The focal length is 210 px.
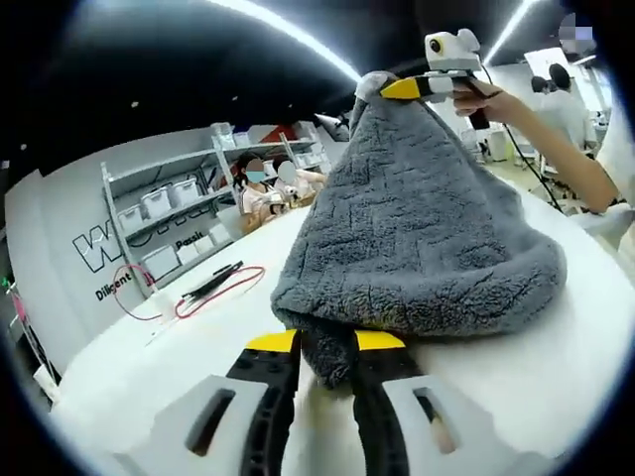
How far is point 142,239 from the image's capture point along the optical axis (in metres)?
1.77

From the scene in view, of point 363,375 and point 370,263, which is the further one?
point 370,263

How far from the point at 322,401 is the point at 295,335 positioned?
44mm

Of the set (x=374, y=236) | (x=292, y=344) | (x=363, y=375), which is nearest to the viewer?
(x=363, y=375)

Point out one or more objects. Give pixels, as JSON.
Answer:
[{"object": "red cable", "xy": [219, 295]}]

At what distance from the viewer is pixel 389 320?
0.10m

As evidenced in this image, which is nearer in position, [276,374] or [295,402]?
[276,374]

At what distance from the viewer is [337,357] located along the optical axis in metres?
0.10

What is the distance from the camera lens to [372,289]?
0.10 meters

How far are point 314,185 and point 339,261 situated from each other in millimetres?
2156

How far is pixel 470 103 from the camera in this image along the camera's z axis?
0.626 ft

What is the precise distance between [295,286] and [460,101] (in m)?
0.32

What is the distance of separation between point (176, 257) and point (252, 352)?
2331mm

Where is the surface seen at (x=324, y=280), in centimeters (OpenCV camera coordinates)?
(0.2, 2.4, 11.9)

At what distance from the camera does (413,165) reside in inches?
5.80

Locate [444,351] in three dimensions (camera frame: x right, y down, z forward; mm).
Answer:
(69, 64, 91)

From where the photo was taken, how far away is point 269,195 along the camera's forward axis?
4.959 ft

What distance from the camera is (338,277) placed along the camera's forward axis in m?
0.12
